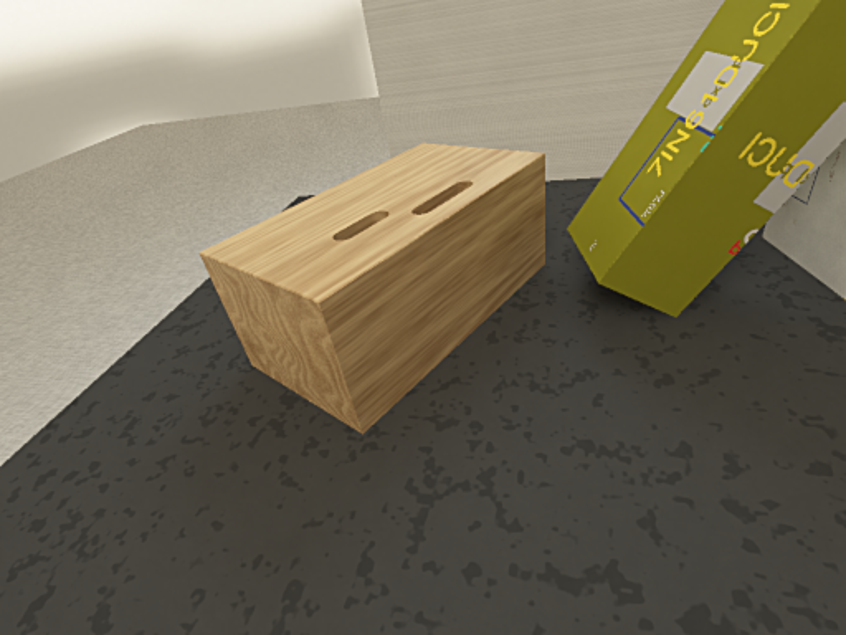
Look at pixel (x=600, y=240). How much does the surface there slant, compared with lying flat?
56°
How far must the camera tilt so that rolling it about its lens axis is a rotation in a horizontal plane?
55°
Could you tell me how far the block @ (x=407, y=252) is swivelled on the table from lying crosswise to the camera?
50°
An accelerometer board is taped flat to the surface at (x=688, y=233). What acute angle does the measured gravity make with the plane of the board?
0°
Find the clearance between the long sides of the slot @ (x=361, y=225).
1.1 cm
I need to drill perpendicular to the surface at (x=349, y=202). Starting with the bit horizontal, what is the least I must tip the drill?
90°
